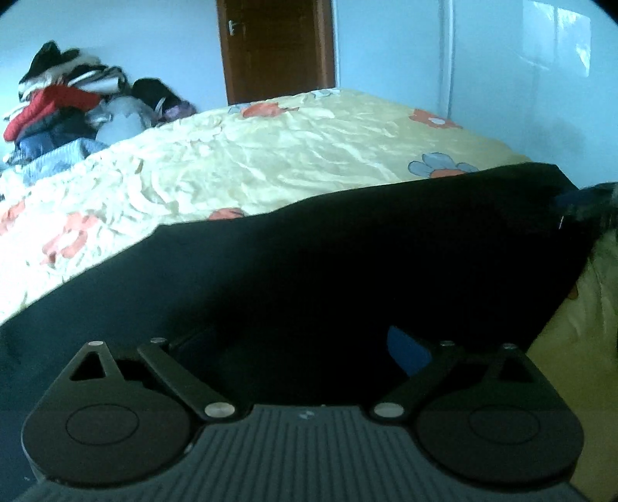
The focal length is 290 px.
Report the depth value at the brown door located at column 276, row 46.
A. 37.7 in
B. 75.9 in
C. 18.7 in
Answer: B
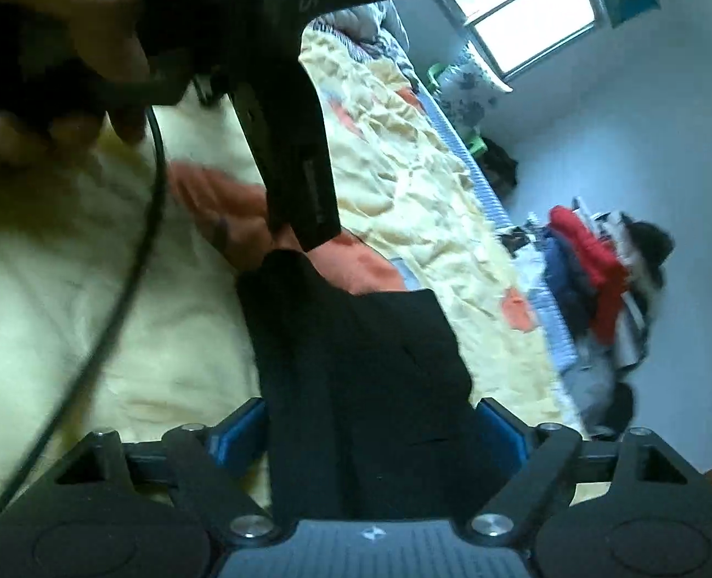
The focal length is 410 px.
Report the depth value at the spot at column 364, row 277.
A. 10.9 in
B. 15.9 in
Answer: A
